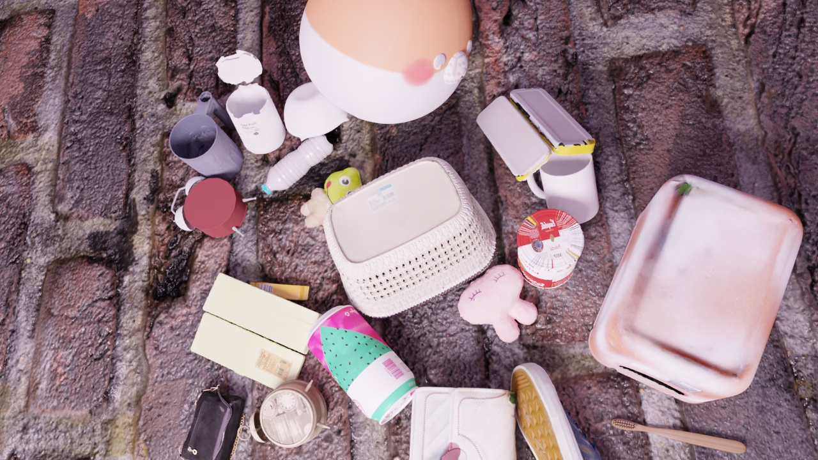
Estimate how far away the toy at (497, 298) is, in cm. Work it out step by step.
Opposite edges: (464, 320), (517, 268)
True span ≈ 10.8 cm
Span in the image = √((517 - 464)² + (320 - 268)²) = 74 px
Focal length ≈ 590 px
Distance from the camera = focal length × true span / span in the image = 590 × 10.8 / 74 = 86.1 cm
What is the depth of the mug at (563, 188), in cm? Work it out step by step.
Opposite edges: (528, 184), (596, 185)
True span ≈ 10.1 cm
Span in the image = √((596 - 528)² + (185 - 184)²) = 68 px
Distance from the camera = focal length × true span / span in the image = 590 × 10.1 / 68 = 87.6 cm
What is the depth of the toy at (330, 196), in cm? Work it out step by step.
Opposite edges: (304, 222), (358, 170)
True span ≈ 12.2 cm
Span in the image = √((358 - 304)² + (222 - 170)²) = 75 px
Distance from the camera = focal length × true span / span in the image = 590 × 12.2 / 75 = 96.0 cm
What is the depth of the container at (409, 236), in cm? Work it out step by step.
Opposite edges: (338, 272), (478, 203)
True span ≈ 23.1 cm
Span in the image = √((478 - 338)² + (272 - 203)²) = 156 px
Distance from the camera = focal length × true span / span in the image = 590 × 23.1 / 156 = 87.4 cm
